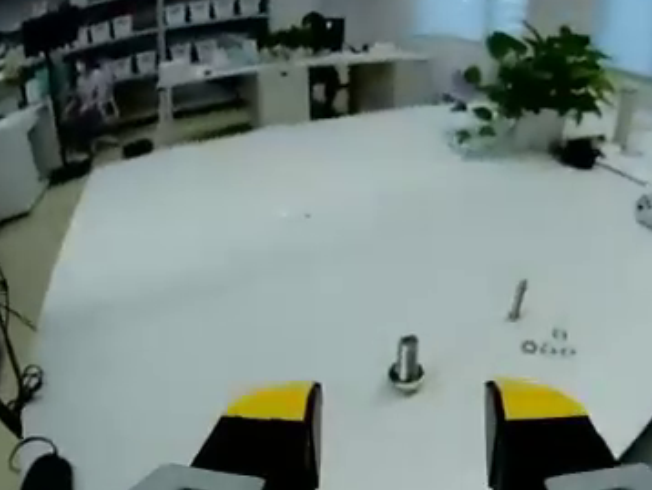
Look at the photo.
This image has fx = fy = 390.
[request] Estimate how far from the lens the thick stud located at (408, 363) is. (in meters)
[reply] 0.35 metres
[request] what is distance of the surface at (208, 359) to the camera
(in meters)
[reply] 0.42 metres
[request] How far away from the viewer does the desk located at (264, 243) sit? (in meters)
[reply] 0.63 metres
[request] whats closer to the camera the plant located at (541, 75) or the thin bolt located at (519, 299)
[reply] the thin bolt
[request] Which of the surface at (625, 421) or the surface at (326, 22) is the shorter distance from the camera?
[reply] the surface at (625, 421)
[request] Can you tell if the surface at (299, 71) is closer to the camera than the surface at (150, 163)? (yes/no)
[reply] no
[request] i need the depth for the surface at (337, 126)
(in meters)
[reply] 1.18 metres
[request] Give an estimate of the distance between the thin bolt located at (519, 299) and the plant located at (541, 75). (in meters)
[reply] 0.67 metres
